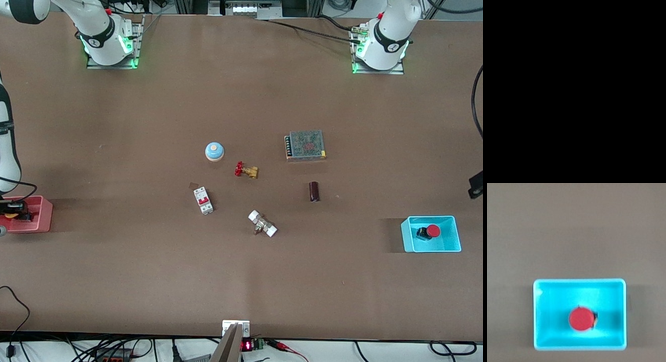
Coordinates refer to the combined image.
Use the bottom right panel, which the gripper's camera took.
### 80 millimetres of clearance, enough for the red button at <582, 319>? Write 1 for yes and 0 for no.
1

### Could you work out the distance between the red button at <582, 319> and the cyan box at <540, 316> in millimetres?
~79 millimetres

